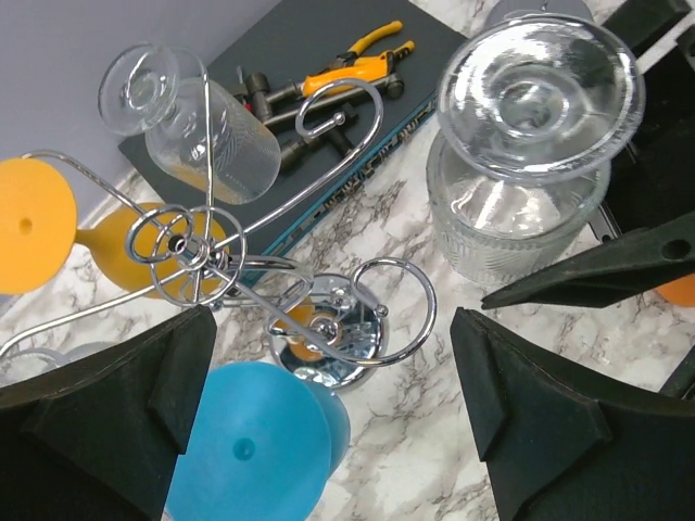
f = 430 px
What is the depth value of point (581,456)? Tell me briefly.
=> Depth: 2.8 inches.
depth from camera for point (378,228)
Tell me briefly.
=> About 21.9 inches from the camera.
Give me the range from the camera to point (677,61). Tell me briefly.
=> About 7.5 inches.
is the camera less than 7.5 inches away from point (197,384)
=> Yep
